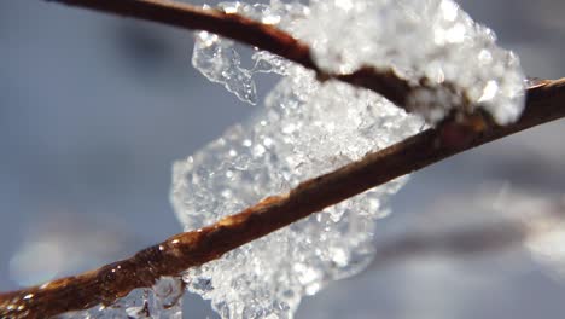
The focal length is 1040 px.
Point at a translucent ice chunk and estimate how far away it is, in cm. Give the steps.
Pixel: (223, 65)
Edge pixels: (197, 33), (256, 102)
Apparent size = √((256 - 197)² + (102 - 33)²) = 91 px
Real size ≈ 1.1 cm
Depth = focal length · real size / apparent size = 1040 · 1.1 / 91 = 12.6 cm
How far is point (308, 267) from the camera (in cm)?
12.9
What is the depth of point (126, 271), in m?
0.11
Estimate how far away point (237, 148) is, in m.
0.15
